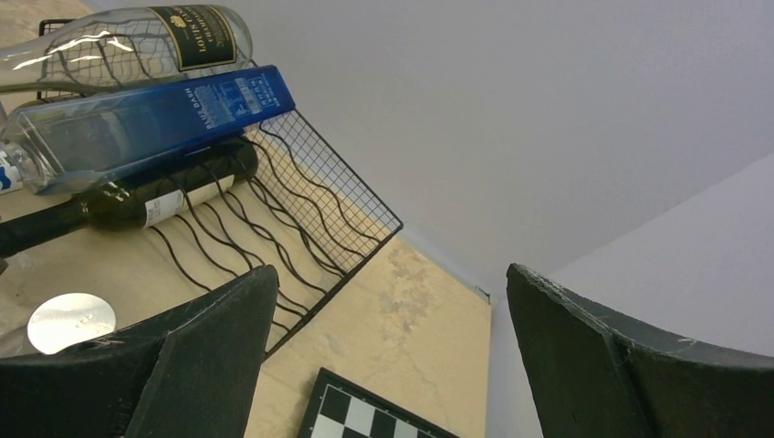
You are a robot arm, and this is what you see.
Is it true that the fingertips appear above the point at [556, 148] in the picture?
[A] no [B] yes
A
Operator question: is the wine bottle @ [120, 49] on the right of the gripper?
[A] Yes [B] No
B
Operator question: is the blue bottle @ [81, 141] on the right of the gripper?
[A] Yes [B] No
B
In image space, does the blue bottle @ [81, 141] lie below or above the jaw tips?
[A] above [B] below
A
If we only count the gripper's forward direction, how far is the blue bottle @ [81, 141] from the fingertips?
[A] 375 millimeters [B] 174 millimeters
B
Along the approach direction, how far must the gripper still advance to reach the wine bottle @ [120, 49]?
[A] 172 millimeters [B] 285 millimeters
B
